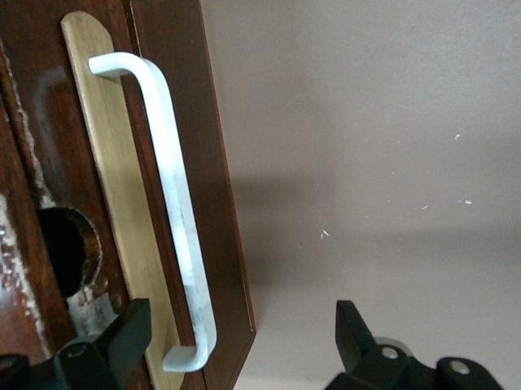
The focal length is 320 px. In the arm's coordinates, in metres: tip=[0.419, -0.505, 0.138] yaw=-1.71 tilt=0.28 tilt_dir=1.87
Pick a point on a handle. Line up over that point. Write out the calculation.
Handle: at (174, 203)
Spot straight below the gripper: (291, 232)
Gap right in the image ~ -0.029 m
Gap up in the image ~ 0.062 m
Image right, in the arm's axes = (cos(yaw), sin(yaw)) = (cos(-1.71), sin(-1.71)) = (-0.139, -0.990)
Image up, in the arm's axes = (-sin(yaw), cos(yaw)) = (0.990, -0.139)
Move = gap right * image right + gap up * image up = -0.029 * (-0.139, -0.990) + 0.062 * (0.990, -0.139) = (0.065, 0.020) m
New position = tip + move = (0.419, -0.505) + (0.065, 0.020) = (0.484, -0.485) m
Distance to move = sqrt(0.065**2 + 0.020**2) = 0.068 m
Lined up before the move (within 0.02 m)? 0.068 >= 0.02, so no
